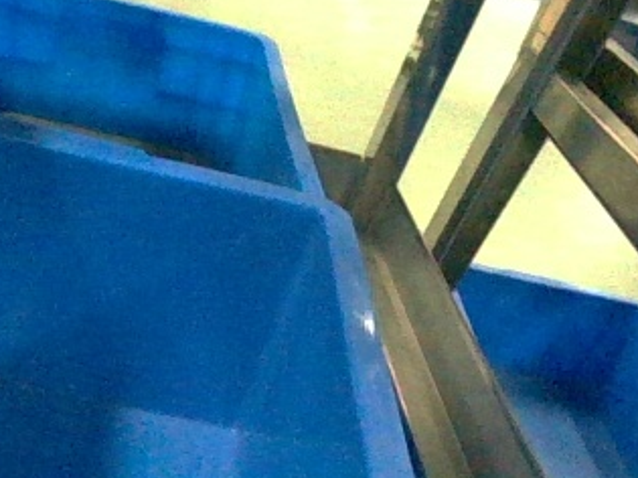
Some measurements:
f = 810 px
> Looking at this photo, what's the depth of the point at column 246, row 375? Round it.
50 centimetres
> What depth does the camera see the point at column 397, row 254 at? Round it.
86 centimetres
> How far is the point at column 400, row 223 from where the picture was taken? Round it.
89 centimetres
